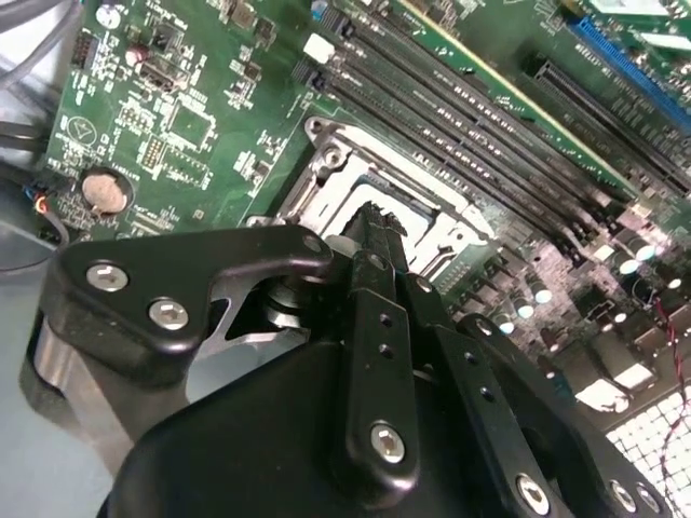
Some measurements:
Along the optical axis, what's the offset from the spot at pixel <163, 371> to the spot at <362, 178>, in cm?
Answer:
12.0 cm.
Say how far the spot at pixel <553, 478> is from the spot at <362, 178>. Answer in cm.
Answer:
13.3 cm.
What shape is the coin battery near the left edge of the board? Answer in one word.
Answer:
Round
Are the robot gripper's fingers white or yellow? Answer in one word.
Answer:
Black
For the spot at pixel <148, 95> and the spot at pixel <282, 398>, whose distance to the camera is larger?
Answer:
The spot at pixel <148, 95>.
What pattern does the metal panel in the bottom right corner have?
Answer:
It has a grid of many small openings, like a mesh.
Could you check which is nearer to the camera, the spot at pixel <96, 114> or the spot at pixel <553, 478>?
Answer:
The spot at pixel <553, 478>.
